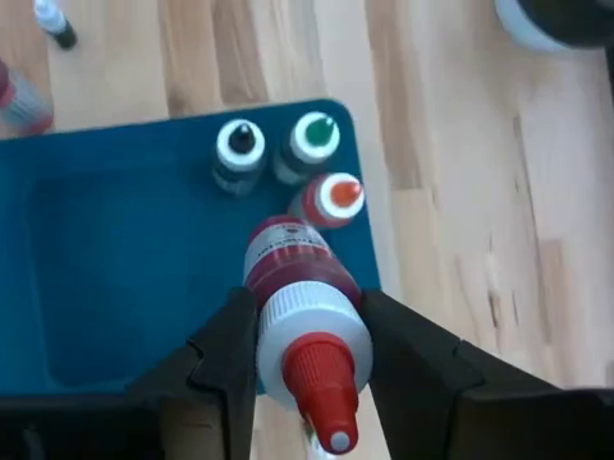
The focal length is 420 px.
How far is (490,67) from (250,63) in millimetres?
216

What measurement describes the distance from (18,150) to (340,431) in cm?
27.5

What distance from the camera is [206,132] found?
283mm

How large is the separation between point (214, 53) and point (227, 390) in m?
0.330

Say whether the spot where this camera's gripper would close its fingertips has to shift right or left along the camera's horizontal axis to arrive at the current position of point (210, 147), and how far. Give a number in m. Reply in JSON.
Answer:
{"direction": "left", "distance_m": 0.075}

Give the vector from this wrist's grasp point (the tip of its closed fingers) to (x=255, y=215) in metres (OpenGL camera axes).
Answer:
(-0.043, 0.031, -0.225)

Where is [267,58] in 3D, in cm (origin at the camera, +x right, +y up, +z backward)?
(-3.3, 14.3, -34.5)

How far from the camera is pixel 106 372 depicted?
0.303 m

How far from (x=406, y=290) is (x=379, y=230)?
0.055 metres

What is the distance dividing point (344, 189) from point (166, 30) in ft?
0.698

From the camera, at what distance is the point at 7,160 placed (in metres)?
0.254

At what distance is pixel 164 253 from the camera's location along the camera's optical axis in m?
0.318

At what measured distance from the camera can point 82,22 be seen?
315mm

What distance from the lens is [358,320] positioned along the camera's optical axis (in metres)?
0.092

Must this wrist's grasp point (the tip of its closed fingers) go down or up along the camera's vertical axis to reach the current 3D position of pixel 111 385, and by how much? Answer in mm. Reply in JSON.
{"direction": "down", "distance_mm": 100}

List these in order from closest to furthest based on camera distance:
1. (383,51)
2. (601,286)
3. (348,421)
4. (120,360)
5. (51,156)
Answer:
(348,421), (51,156), (120,360), (383,51), (601,286)

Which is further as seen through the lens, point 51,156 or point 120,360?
point 120,360

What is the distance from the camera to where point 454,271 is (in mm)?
368

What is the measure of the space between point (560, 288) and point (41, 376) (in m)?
0.435

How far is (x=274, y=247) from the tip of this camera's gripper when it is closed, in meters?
0.024

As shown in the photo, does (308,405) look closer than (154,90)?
Yes

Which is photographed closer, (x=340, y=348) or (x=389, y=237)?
(x=340, y=348)

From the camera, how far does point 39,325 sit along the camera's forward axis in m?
0.292

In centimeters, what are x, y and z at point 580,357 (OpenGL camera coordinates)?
(24.0, -11.3, -38.8)

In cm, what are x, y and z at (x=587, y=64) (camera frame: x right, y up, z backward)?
(25.8, 15.3, -40.7)

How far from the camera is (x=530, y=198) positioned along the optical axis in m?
0.387

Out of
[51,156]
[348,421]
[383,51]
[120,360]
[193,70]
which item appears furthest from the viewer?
[383,51]
